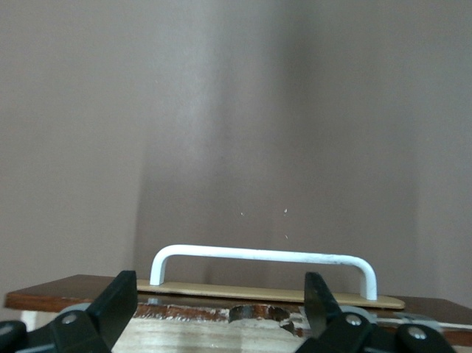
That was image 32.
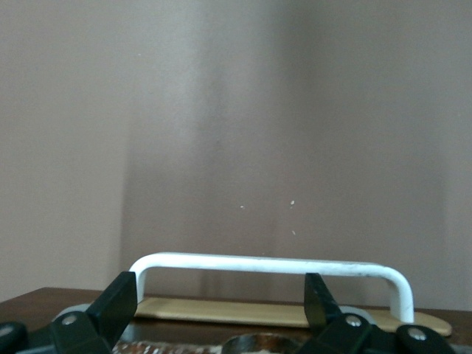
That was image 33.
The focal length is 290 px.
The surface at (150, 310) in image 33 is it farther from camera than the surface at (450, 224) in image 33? Nope.
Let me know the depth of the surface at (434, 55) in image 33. 313 millimeters.
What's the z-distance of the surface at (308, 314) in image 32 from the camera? 141 millimeters.
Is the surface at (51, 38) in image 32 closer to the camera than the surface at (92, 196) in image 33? Nope.
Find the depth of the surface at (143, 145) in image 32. 370 millimeters.
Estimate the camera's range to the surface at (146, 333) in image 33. 157 millimeters.
